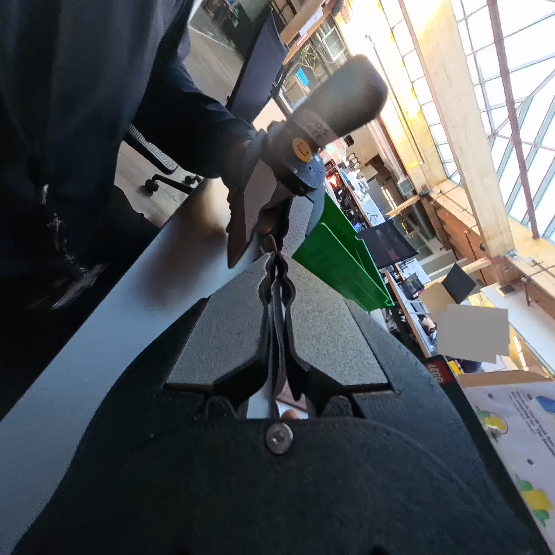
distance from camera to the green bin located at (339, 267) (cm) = 38.3
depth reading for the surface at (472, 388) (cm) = 40.2
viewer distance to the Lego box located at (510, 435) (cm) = 35.3
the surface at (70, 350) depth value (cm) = 12.7
